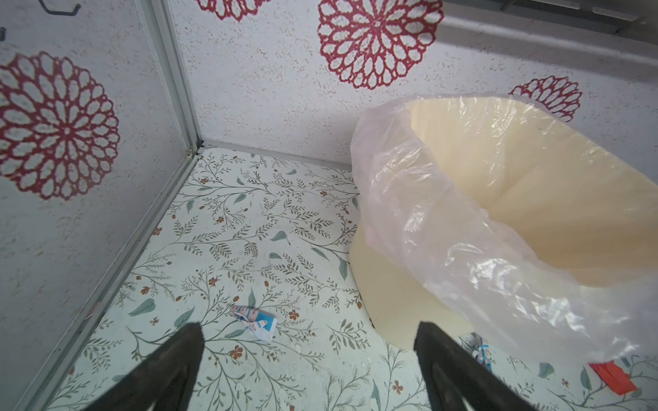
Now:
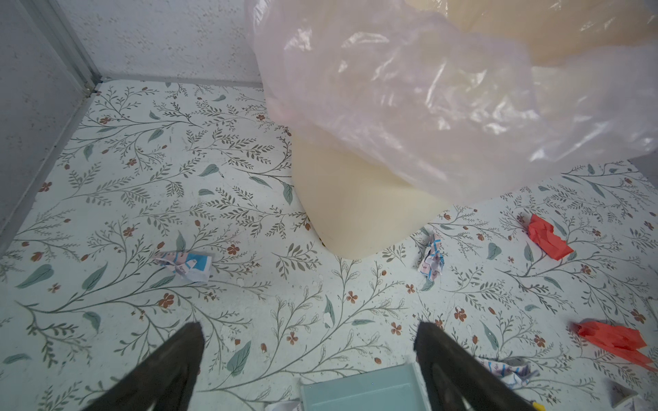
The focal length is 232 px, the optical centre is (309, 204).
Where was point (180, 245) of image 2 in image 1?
[251, 301]
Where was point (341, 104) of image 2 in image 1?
[443, 279]
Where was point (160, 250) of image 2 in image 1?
[235, 304]
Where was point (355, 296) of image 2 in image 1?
[400, 387]
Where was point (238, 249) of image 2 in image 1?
[298, 315]
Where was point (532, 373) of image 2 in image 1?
out of view
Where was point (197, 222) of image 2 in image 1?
[266, 283]
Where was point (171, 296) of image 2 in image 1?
[240, 349]
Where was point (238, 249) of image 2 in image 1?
[297, 315]
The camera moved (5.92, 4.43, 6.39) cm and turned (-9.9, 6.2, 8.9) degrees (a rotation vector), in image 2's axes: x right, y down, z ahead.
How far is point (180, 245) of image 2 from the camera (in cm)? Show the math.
Match in image 1: (251, 301)
Lens distortion: small
Corrected for the turn = (251, 301) rotated by (9.9, -6.2, -8.9) degrees = (240, 268)
Disparity in x = 240 − 180 = 60 px
Pixels from centre = 240 − 309 = -69 px
Depth = (focal length × move right − pixels from centre × move ahead) ÷ disparity = (232 × 5.92 − (-69) × 6.39) ÷ 60 = (1373.44 − (-440.91)) ÷ 60 = 1814.35 ÷ 60 = 30.2 cm
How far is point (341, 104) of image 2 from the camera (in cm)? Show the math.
Match in image 1: (443, 279)
Lens distortion: small
Corrected for the turn = (443, 279) rotated by (9.9, -6.2, -8.9) degrees = (414, 216)
Disparity in y = 216 − 104 = 112 px
Pixels from centre = 216 − 204 = 12 px
Depth = (focal length × move down − pixels from centre × move ahead) ÷ disparity = (232 × 4.43 − 12 × 6.39) ÷ 112 = (1027.76 − 76.68) ÷ 112 = 951.08 ÷ 112 = 8.5 cm
